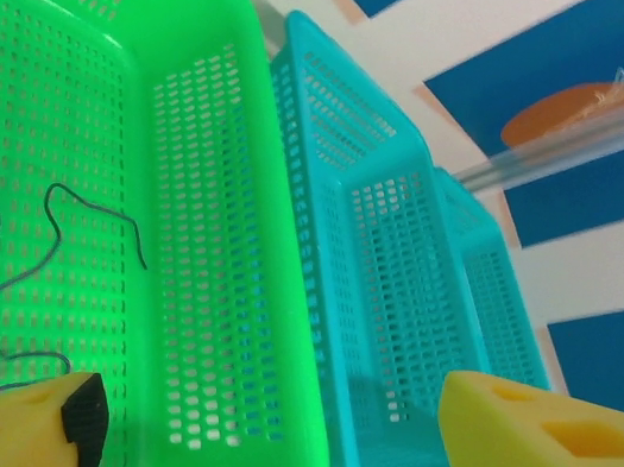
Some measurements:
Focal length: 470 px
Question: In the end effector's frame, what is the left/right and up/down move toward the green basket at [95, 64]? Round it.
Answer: 12 cm left and 3 cm up

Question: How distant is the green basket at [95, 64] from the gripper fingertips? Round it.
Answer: 29 cm

